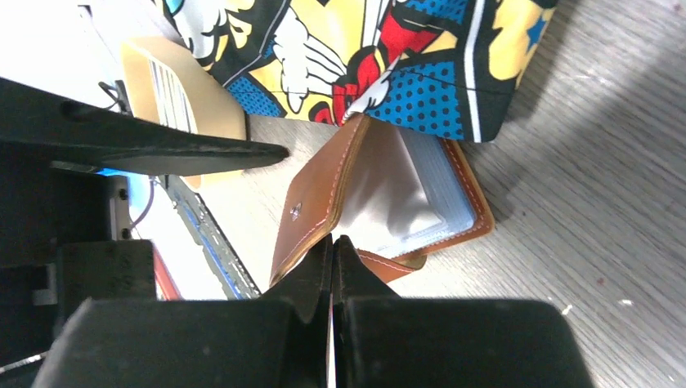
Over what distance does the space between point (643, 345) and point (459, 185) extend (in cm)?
7.9

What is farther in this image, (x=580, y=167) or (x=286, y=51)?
(x=286, y=51)

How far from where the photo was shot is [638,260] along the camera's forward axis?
0.11 m

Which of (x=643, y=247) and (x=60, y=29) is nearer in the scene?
(x=643, y=247)

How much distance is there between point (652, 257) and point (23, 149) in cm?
19.9

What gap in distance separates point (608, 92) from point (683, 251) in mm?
50

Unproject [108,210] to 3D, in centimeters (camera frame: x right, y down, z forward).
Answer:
(-11.1, 0.8, 16.5)

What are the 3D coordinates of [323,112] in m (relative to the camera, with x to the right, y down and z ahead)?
(-0.011, -0.046, 0.198)

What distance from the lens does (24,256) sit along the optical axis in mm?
120

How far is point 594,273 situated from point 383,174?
0.271 feet

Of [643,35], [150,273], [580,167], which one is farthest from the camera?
[150,273]

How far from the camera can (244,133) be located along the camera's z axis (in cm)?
27.6

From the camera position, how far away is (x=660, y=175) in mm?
99

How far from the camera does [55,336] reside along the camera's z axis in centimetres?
13.2

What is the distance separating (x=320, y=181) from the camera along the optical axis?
0.13m

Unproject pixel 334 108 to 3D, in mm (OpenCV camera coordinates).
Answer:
(-4, -46, 189)

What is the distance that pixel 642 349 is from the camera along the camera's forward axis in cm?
11.7

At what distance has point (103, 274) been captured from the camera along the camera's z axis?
0.15 m

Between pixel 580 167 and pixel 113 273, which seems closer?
pixel 580 167

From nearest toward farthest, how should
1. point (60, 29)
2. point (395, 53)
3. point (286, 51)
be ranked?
point (395, 53) < point (286, 51) < point (60, 29)

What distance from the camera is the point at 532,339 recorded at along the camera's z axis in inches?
1.24

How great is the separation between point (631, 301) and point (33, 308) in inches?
8.31

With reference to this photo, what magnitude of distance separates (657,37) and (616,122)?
23mm
